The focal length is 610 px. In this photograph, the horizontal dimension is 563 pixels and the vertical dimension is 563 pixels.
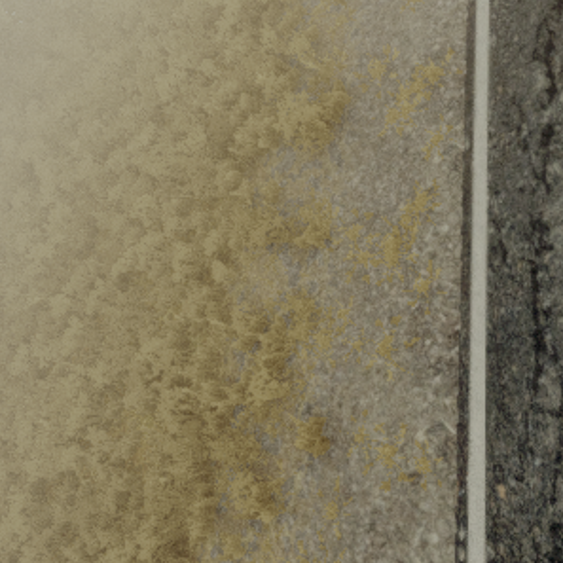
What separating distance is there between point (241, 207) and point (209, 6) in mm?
4366

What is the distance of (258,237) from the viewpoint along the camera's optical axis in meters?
7.55

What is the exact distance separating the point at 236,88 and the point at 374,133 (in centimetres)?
313

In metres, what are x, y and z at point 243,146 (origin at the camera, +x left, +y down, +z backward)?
(0.52, -2.06, -9.07)

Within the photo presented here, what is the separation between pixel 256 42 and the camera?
30.8 feet

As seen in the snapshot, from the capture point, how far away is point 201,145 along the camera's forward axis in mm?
9257

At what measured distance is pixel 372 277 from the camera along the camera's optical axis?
6892mm

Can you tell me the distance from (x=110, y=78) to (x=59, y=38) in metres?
3.25

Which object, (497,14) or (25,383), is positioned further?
(25,383)

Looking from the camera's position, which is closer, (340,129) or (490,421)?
(490,421)

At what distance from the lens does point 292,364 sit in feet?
24.4

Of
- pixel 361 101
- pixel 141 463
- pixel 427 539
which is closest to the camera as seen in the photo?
pixel 427 539

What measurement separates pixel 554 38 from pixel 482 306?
2.87 m

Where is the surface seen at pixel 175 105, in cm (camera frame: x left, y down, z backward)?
(176, -307, -1046)

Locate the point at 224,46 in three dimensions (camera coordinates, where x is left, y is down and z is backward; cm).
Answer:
(94, -408, -1023)

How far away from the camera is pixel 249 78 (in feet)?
29.5

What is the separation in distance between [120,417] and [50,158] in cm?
600

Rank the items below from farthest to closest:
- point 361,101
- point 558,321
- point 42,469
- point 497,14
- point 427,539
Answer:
point 42,469 → point 361,101 → point 497,14 → point 427,539 → point 558,321

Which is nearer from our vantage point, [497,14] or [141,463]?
[497,14]

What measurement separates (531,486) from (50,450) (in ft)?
24.6

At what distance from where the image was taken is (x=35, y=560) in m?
9.94

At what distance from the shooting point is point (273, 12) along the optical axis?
30.8 ft

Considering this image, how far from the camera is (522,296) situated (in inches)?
213
